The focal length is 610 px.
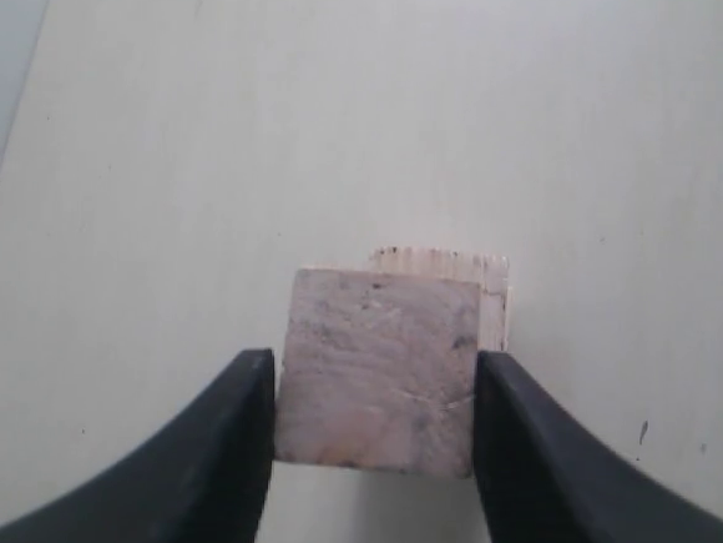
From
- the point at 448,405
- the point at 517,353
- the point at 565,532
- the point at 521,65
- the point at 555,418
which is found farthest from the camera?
the point at 521,65

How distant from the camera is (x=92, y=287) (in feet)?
1.479

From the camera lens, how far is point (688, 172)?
388mm

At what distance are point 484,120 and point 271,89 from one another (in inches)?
6.37

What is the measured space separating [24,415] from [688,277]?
1.467 feet

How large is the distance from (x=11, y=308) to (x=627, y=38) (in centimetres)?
47.8

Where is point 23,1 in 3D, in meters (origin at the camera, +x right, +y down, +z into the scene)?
(-0.268, -0.214, 0.484)

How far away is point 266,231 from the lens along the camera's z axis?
0.435m

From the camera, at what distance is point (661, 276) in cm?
37.9

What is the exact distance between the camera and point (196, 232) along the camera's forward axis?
445 mm

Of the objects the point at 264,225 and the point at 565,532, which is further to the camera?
the point at 264,225

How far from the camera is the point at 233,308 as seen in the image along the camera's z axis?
42.8 centimetres

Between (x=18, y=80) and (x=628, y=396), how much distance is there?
0.503 meters

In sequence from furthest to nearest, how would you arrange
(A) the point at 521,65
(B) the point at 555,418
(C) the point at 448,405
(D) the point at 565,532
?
(A) the point at 521,65, (C) the point at 448,405, (B) the point at 555,418, (D) the point at 565,532

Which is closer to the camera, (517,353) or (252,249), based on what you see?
(517,353)

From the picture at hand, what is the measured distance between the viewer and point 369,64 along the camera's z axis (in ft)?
1.468

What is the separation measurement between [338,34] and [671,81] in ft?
0.778

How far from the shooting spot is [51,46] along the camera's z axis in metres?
0.504

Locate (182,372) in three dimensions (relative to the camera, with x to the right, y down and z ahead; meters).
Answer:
(-0.121, 0.068, 0.424)

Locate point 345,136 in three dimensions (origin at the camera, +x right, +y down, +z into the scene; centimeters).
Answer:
(-1.1, -9.7, 43.9)

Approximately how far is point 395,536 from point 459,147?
371mm

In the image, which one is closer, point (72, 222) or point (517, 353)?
point (517, 353)

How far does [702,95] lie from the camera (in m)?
0.397
